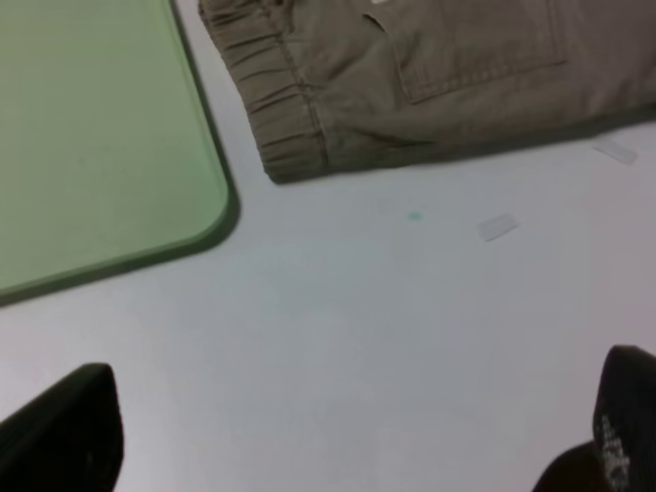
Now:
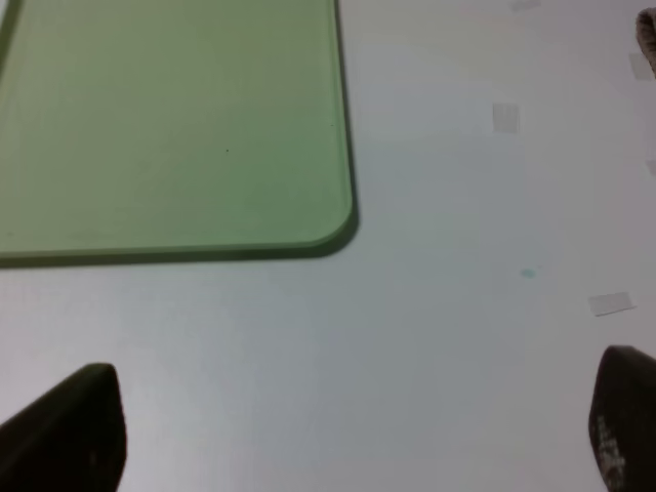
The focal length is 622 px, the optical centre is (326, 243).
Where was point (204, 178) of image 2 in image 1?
[64, 196]
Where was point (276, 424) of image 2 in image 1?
[199, 433]
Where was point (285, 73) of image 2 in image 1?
[127, 64]
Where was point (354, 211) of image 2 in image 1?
[233, 198]
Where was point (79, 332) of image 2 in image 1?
out of view
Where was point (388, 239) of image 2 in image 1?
[273, 215]
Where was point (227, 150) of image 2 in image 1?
[81, 160]
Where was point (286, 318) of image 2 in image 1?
[186, 322]
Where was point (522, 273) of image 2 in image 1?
[409, 217]
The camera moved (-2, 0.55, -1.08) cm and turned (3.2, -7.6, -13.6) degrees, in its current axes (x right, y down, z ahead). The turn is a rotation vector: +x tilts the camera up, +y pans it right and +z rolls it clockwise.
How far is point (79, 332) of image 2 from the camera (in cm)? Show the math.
Same point in image 1: out of view, so can't triangulate
Depth by eye ≈ 37.7 cm
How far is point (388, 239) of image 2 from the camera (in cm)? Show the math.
Same point in image 1: (273, 215)
Lens distortion: small
Without the rotation = (273, 215) rotated by (-3.2, 7.6, 13.6) degrees = (359, 248)
Disparity in x = 359 - 388 = -29 px
Pixels from centre = 359 - 326 = 33 px
Depth = (focal length * move right - pixels from centre * move ahead) / disparity = (622 * (-2) - 33 * (-1.08)) / (-29) = (-1244 - (-35.64)) / (-29) = -1208.36 / (-29) = 41.7 cm
